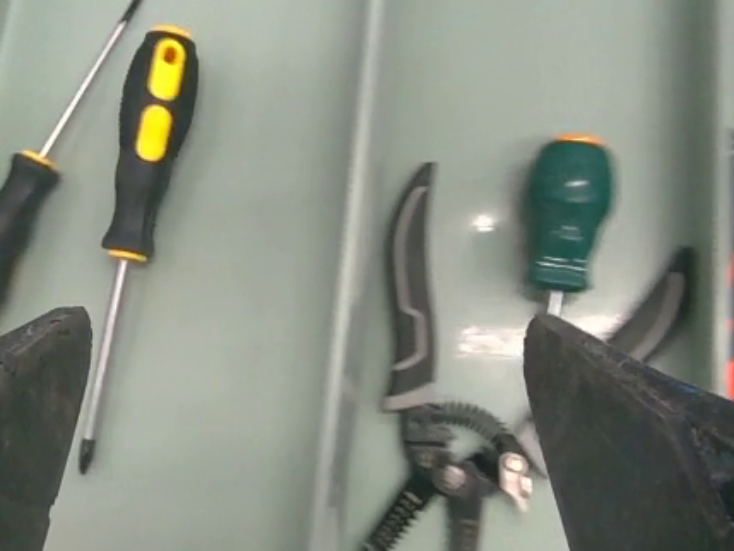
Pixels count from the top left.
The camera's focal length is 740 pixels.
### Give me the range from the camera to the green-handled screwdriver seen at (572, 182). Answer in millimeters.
280 mm

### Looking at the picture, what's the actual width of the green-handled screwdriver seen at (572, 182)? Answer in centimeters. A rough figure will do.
3 cm

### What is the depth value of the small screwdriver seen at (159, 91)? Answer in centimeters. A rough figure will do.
26 cm

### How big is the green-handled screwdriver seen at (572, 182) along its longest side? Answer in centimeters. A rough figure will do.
6 cm

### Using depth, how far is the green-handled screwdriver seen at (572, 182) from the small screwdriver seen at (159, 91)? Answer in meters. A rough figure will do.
0.16 m

